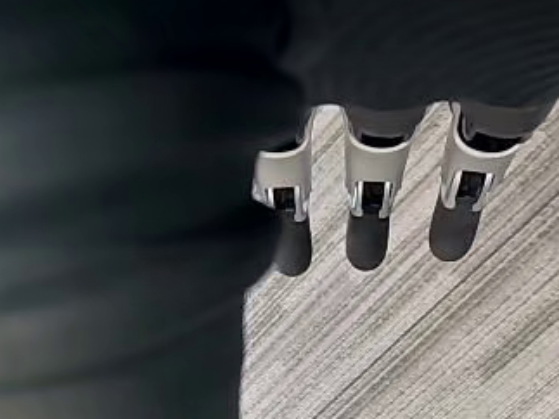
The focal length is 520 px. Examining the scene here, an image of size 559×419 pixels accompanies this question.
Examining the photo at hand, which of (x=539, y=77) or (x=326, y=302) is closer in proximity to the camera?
(x=539, y=77)

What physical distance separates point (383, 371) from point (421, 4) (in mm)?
567

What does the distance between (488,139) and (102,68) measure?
0.11 meters

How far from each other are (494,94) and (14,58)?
7.2 cm

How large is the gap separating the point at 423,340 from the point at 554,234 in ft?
0.60

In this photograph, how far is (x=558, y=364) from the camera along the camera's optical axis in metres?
0.50

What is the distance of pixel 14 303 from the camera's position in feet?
0.16

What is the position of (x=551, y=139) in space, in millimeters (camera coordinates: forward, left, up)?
(577, -301, 78)

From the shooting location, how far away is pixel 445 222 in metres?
0.17

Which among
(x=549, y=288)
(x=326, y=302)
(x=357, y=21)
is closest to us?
(x=357, y=21)

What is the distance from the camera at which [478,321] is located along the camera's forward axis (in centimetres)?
55.4

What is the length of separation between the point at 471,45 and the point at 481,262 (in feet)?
1.78

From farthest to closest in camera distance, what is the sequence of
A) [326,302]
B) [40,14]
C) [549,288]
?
[326,302] > [549,288] > [40,14]

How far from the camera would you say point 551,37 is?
0.257 ft

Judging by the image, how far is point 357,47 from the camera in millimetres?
72

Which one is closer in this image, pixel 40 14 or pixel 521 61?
pixel 40 14

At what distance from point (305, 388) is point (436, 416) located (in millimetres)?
167

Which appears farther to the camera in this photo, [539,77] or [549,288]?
[549,288]

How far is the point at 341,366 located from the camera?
2.003 feet

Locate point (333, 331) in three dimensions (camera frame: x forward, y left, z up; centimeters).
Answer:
(63.0, -6.5, -15.0)

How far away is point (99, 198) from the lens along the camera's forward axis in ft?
0.16

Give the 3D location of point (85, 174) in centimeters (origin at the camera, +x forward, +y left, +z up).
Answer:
(4.8, 1.6, 0.3)

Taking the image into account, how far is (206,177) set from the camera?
0.175 feet
